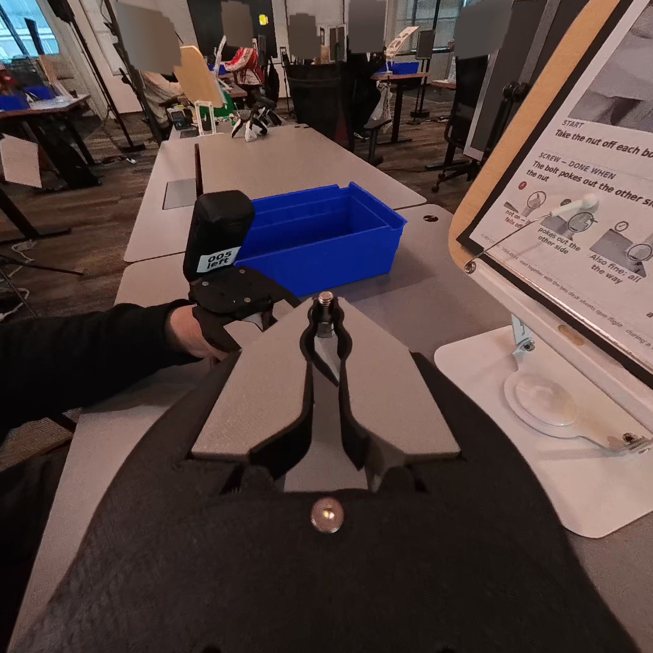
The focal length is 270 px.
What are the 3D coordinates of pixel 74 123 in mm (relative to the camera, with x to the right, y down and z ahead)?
(-4137, -3338, 4501)

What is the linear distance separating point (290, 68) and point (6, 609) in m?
2.29

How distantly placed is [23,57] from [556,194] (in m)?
6.48

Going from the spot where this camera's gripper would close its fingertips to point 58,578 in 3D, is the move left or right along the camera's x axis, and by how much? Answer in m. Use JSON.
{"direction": "left", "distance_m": 0.227}

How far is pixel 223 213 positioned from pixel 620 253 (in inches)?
10.96

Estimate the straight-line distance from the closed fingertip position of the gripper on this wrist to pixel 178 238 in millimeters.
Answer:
643

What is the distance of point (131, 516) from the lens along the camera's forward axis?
5.2 cm

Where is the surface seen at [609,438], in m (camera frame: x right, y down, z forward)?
(0.296, 0.118, 0.287)

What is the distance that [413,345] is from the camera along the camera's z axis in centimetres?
39.5

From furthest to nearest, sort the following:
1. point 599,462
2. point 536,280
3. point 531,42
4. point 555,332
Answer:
point 531,42 > point 599,462 > point 536,280 > point 555,332

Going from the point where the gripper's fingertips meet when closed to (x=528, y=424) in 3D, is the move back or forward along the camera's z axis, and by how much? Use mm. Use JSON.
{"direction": "forward", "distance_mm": 149}

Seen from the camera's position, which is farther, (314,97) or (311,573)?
(314,97)

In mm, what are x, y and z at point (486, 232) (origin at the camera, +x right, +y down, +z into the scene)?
(157, -92, 268)

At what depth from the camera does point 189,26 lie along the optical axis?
4.97 meters

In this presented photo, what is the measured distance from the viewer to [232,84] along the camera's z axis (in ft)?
12.08

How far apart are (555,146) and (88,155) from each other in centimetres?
532.5

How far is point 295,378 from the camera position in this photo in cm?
8.4

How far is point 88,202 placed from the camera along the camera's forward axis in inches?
114.17

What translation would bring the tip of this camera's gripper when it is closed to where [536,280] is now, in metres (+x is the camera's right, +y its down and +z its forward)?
(0.173, -0.023, 0.072)

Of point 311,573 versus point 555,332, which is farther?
point 555,332

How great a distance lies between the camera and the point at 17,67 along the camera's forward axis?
3.45 m

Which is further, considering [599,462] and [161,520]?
[599,462]

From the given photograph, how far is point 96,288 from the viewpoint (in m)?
1.81

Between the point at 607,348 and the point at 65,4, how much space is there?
20.944 feet

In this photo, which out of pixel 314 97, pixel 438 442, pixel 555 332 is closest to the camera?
pixel 438 442

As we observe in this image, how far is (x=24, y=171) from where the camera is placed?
108.54 inches

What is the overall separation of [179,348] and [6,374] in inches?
7.30
